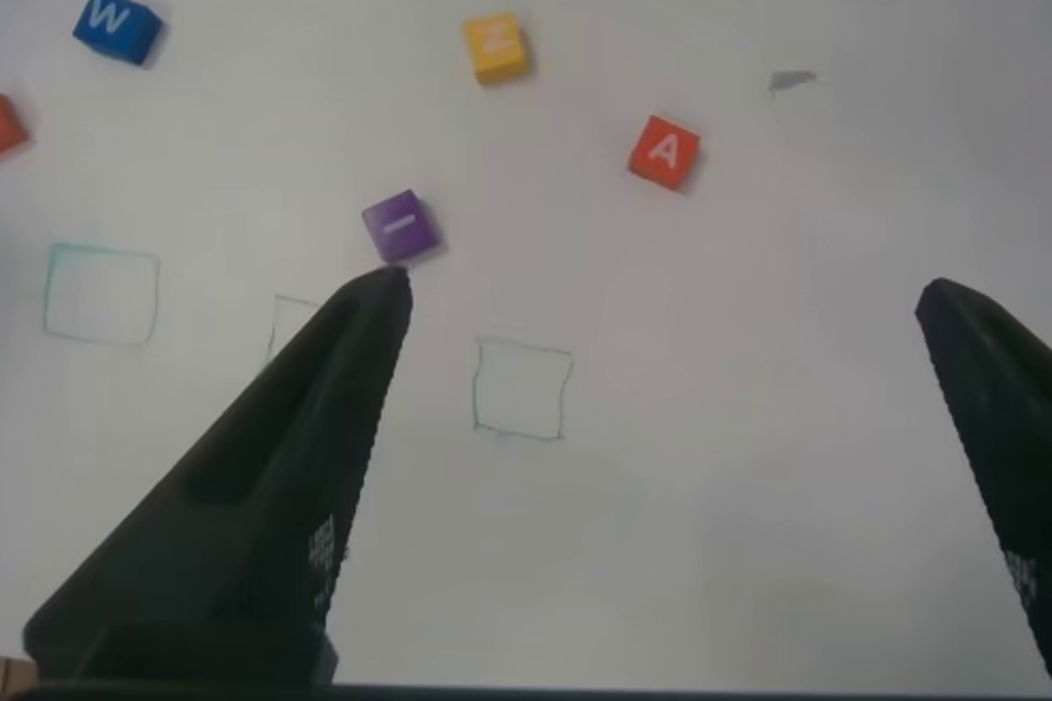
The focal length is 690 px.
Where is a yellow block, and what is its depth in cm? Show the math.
Location: (490, 30)
Edges: (488, 16), (505, 80)
Size in the image = √((505 - 488)² + (80 - 16)²) = 66 px
True size ≈ 3.5 cm
Distance = focal length · true size / size in the image = 690 · 3.5 / 66 = 36.6 cm
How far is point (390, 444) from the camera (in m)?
0.36
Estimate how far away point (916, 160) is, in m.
0.40
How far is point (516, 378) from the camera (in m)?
0.37
